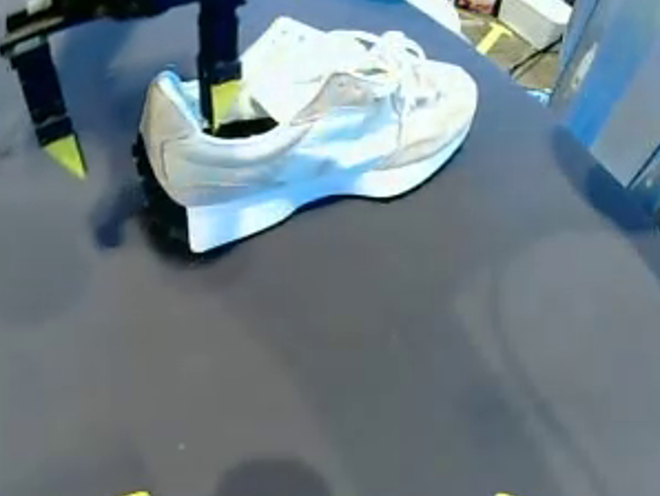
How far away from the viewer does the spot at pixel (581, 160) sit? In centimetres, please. 43.5 cm
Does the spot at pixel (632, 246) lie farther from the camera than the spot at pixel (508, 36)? no
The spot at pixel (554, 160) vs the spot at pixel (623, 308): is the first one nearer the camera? no
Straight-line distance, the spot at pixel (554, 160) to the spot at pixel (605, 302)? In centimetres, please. 16.0 cm
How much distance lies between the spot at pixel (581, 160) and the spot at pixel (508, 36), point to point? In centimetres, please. 213.5 cm
